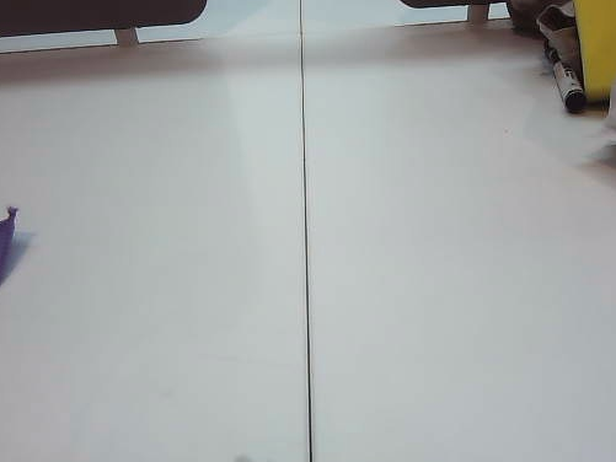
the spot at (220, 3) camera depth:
31.4 in
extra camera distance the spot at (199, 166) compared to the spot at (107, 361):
6.0 in
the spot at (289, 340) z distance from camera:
10.7 in
